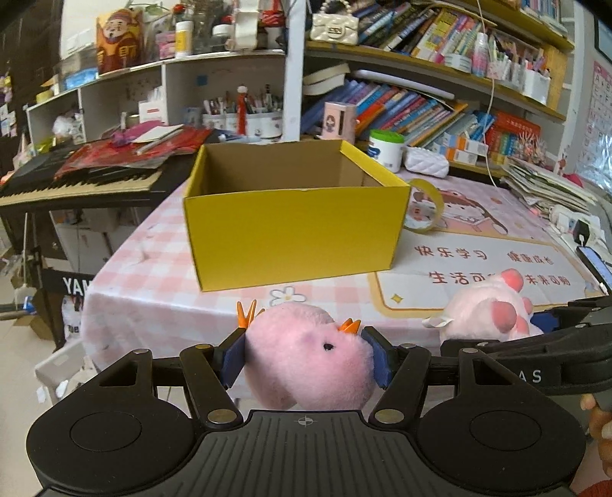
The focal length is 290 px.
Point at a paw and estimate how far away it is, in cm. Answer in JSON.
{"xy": [493, 311], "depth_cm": 15.0}
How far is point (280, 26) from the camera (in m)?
0.605
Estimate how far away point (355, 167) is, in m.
0.416
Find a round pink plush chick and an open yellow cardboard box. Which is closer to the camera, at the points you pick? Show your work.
Round pink plush chick: pixel (307, 363), depth ≈ 11.3 cm
Open yellow cardboard box: pixel (295, 226), depth ≈ 28.3 cm
Compare the depths: 11.3 < 28.3
Answer: round pink plush chick
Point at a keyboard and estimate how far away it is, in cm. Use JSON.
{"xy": [77, 183], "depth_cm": 54.9}
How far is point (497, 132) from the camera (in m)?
0.759
